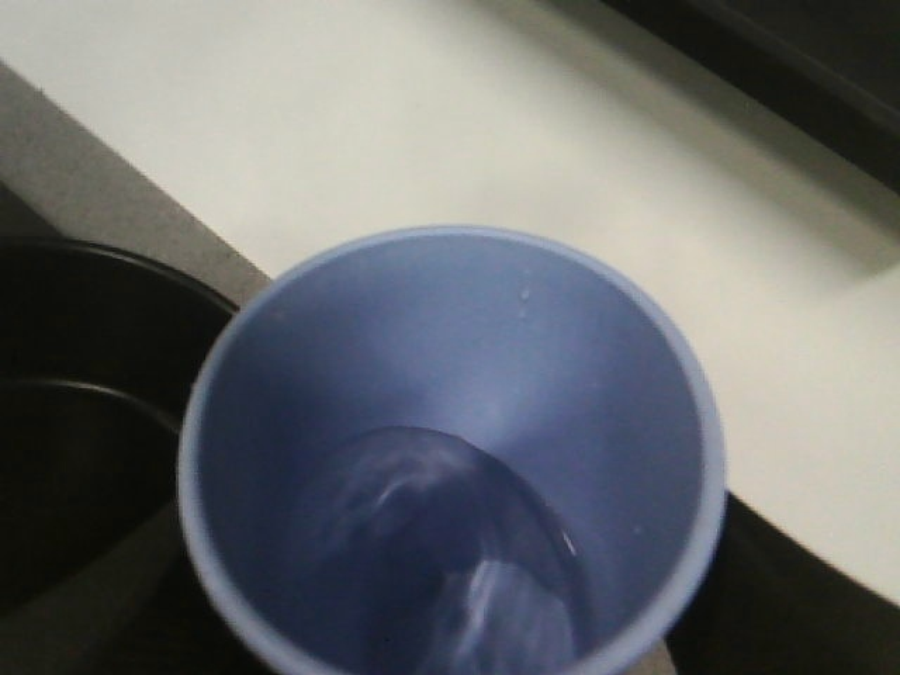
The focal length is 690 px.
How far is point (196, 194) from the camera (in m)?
0.482
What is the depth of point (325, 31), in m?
0.415
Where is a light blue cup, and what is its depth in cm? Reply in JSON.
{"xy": [464, 338], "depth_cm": 13.4}
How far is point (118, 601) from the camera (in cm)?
7.4
